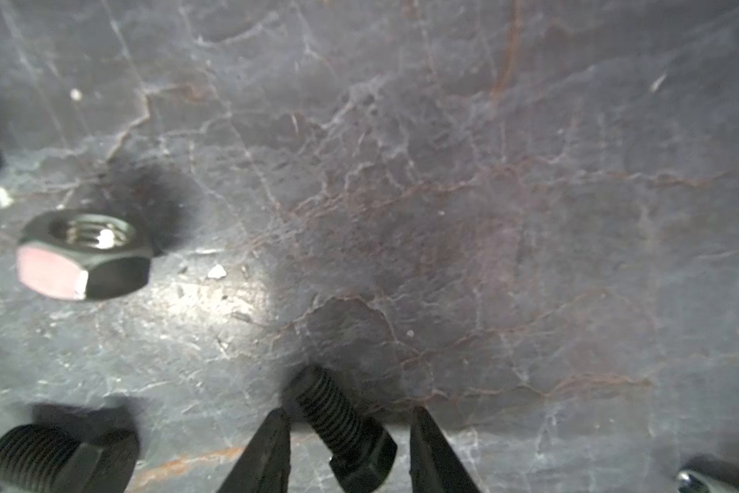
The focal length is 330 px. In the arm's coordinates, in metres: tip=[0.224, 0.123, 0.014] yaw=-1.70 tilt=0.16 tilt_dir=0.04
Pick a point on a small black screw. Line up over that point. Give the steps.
Small black screw: at (348, 438)
Going straight down, the gripper lands at: (346, 433)
Offset right in the image ≈ 0.000 m
Offset up in the image ≈ 0.005 m
Image right, in the arm's axes = (cos(yaw), sin(yaw)) = (cos(-1.70), sin(-1.70)) = (-0.129, -0.992)
Image up, in the arm's axes = (-sin(yaw), cos(yaw)) = (0.992, -0.129)
Move = offset right × image right + offset up × image up = 0.000 × (-0.129, -0.992) + 0.005 × (0.992, -0.129) = (0.005, -0.001) m
Goal = tip + move = (0.224, 0.123) + (0.005, -0.001) = (0.229, 0.122) m
Length of the move = √(0.005² + (-0.001)²) = 0.005 m
Lined up already (within 0.02 m)? 0.005 < 0.02, so yes
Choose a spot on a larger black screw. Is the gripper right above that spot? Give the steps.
Larger black screw: at (65, 471)
Going straight down, the gripper lands at: (346, 433)
Offset right in the image ≈ -0.074 m
Offset up in the image ≈ -0.002 m
Image right, in the arm's axes = (cos(yaw), sin(yaw)) = (cos(-1.70), sin(-1.70)) = (-0.129, -0.992)
Image up, in the arm's axes = (-sin(yaw), cos(yaw)) = (0.992, -0.129)
Move = offset right × image right + offset up × image up = -0.074 × (-0.129, -0.992) + (-0.002) × (0.992, -0.129) = (0.008, 0.074) m
Goal = tip + move = (0.224, 0.123) + (0.008, 0.074) = (0.232, 0.197) m
Length of the move = √(0.008² + 0.074²) = 0.074 m
Lined up (within 0.02 m)? 0.074 ≥ 0.02, so no
